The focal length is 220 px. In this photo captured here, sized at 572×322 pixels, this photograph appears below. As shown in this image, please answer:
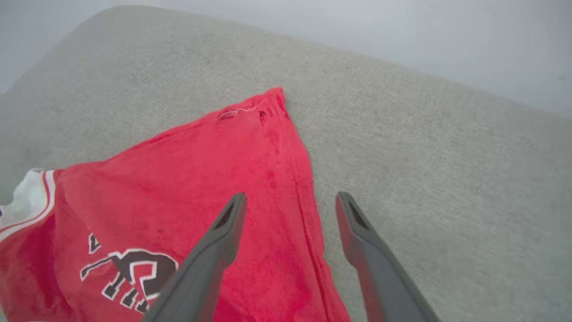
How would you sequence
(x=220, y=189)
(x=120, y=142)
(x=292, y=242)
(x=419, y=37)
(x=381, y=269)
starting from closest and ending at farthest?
(x=381, y=269), (x=292, y=242), (x=220, y=189), (x=120, y=142), (x=419, y=37)

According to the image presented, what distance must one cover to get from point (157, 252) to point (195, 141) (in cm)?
12.3

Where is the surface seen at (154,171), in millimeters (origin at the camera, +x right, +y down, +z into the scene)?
(-145, 12, 245)

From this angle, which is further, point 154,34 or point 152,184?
point 154,34

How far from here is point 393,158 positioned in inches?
8.94

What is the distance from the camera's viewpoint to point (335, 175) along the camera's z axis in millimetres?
222

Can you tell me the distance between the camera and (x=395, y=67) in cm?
29.4

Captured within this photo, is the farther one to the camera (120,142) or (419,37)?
(419,37)

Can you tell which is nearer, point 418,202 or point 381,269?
point 381,269

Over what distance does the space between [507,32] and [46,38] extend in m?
1.19

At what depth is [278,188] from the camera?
220mm

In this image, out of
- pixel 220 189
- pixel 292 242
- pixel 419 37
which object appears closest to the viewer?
pixel 292 242

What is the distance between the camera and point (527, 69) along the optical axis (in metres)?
0.33

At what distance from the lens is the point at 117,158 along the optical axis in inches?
10.03

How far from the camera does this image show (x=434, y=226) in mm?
194

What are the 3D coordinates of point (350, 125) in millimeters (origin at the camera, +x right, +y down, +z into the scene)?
(74, -40, 251)

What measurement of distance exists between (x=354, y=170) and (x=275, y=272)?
0.12m

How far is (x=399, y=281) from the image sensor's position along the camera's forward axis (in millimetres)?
63

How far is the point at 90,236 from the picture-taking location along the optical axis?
23.0cm

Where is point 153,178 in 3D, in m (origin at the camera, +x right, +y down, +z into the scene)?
(-0.145, 0.020, 0.241)

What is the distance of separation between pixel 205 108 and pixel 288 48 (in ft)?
0.51

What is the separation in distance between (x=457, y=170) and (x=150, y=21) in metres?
0.54

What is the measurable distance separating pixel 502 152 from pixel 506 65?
22.9 centimetres
